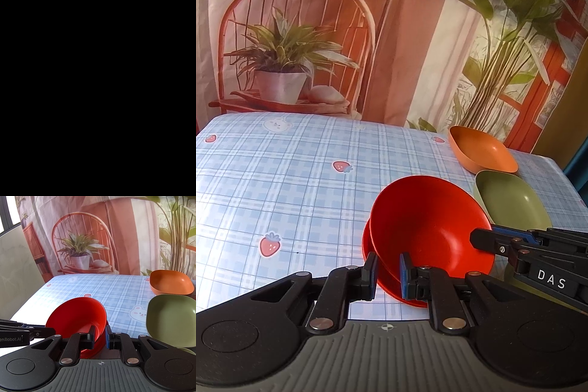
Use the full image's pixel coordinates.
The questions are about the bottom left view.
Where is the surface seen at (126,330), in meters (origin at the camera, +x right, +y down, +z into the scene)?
(0.064, 0.082, 0.242)

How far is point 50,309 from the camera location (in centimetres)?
37.4

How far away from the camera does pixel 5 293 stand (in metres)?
0.825

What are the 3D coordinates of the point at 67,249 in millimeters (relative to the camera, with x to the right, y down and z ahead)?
(-186, -271, 627)

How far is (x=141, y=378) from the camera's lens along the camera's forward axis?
0.128 feet

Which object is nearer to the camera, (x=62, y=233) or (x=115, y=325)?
(x=115, y=325)

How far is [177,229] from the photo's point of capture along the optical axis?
0.966 feet

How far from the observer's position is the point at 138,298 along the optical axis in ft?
1.037

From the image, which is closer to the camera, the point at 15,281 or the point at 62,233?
the point at 62,233

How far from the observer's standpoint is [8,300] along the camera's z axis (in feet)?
2.825

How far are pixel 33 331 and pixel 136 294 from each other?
11.51 inches

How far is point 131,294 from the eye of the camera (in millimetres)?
337

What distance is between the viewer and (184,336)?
17.7 cm

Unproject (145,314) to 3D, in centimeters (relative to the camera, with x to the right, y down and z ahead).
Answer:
(12.0, 5.1, 26.2)

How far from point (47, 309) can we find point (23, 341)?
0.293 meters

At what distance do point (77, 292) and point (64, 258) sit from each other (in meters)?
0.381

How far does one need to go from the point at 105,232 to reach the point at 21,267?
90.2 centimetres

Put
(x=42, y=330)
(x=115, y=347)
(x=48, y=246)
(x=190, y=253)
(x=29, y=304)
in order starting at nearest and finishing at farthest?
(x=115, y=347) → (x=42, y=330) → (x=190, y=253) → (x=29, y=304) → (x=48, y=246)

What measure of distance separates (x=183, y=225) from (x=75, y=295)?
1.629 ft

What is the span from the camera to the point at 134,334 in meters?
0.228

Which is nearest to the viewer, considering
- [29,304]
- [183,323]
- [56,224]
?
[183,323]

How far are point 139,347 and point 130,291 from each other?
0.288 meters
